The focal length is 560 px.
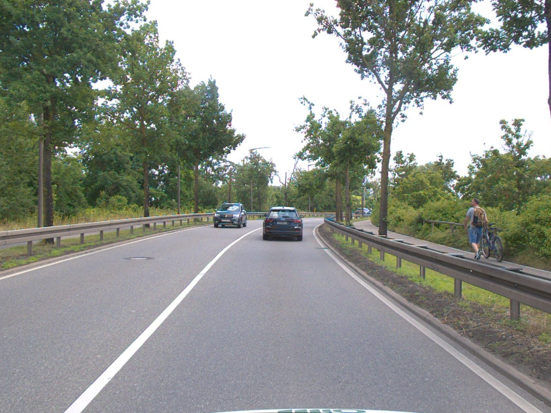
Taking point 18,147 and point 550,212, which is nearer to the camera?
point 550,212

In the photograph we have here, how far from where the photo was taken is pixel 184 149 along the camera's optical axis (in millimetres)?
40595

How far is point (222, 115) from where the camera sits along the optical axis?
41.2 m

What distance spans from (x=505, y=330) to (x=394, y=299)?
325 cm

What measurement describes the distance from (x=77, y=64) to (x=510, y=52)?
1341cm

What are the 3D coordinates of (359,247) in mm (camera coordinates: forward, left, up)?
(19340, -2915, -1386)

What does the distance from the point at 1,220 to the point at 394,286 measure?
22.7 metres

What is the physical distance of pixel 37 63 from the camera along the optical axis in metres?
16.5

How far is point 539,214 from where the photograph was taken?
46.2ft

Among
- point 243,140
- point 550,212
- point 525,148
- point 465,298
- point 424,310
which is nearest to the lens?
point 424,310

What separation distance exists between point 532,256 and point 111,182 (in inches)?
1902

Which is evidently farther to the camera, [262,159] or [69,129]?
[262,159]

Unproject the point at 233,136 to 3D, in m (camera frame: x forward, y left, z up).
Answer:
(41.77, 3.13, 5.00)

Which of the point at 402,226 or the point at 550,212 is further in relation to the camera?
the point at 402,226

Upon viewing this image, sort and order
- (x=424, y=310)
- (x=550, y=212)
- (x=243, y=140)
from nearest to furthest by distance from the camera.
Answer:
(x=424, y=310)
(x=550, y=212)
(x=243, y=140)

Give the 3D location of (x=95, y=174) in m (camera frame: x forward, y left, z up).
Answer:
(58.48, 18.69, 3.17)

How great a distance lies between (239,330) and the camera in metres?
7.00

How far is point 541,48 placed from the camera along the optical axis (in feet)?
22.2

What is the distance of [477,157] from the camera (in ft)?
78.7

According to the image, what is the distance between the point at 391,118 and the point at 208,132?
26.7 meters

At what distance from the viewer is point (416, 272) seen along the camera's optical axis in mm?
11765

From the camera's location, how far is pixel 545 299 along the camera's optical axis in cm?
542

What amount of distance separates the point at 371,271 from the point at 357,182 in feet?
133
